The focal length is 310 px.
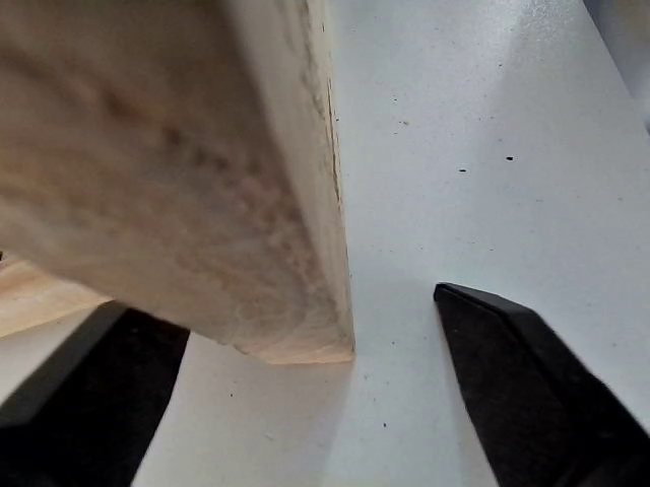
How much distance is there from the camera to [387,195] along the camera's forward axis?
0.12m

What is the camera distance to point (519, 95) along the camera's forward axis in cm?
12.9

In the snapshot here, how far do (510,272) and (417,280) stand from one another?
2.9cm

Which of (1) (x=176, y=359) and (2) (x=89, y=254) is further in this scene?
(1) (x=176, y=359)

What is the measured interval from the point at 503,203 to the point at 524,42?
0.09 meters

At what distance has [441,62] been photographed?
14.6 cm

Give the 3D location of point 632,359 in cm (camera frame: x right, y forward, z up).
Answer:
(8.4, 8.3, -2.6)

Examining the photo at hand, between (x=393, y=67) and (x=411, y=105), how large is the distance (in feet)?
0.09

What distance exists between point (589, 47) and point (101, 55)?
0.19 metres

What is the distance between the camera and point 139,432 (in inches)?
2.56

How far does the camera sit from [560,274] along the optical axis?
0.314 feet

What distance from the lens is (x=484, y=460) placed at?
81 millimetres

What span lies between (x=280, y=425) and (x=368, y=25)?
197 mm

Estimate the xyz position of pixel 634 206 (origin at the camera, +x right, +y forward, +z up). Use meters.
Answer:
(0.102, 0.100, 0.019)

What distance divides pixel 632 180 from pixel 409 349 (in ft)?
0.32

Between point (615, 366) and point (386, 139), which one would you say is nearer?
point (615, 366)

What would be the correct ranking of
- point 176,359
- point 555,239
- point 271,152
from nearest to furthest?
point 271,152
point 176,359
point 555,239

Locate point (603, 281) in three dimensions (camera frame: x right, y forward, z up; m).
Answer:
(0.084, 0.092, -0.005)

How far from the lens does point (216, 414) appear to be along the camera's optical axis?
100 mm

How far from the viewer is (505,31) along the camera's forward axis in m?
0.14

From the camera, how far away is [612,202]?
103 millimetres

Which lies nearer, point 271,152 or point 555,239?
point 271,152

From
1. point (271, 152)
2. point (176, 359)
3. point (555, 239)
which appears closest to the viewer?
point (271, 152)
